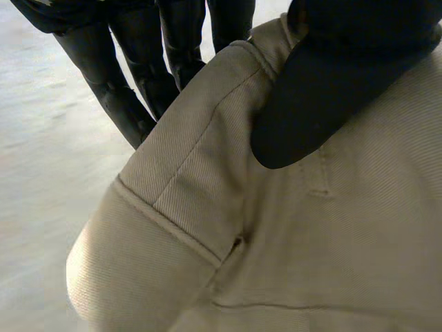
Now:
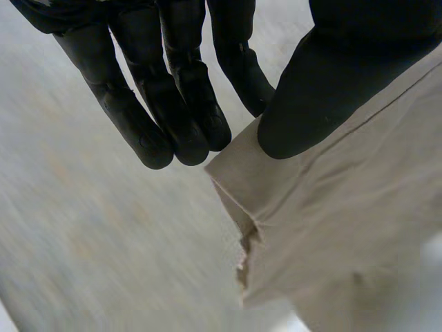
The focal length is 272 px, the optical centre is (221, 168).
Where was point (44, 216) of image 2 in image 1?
out of view
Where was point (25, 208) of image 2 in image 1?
out of view
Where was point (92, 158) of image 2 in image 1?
[36, 218]
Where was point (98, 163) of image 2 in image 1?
[42, 225]
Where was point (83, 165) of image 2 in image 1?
[23, 226]
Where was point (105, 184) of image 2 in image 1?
[45, 251]
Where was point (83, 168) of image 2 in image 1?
[21, 230]
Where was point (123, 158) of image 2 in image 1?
[75, 220]
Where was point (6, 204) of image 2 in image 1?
out of view
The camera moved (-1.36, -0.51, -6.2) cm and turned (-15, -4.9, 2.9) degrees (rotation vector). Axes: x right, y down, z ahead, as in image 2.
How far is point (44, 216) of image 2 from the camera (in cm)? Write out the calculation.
Same point in image 1: out of view, so can't triangulate
Depth: about 58.8 cm
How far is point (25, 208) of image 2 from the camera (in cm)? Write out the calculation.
Same point in image 1: out of view, so can't triangulate
Depth: about 58.5 cm
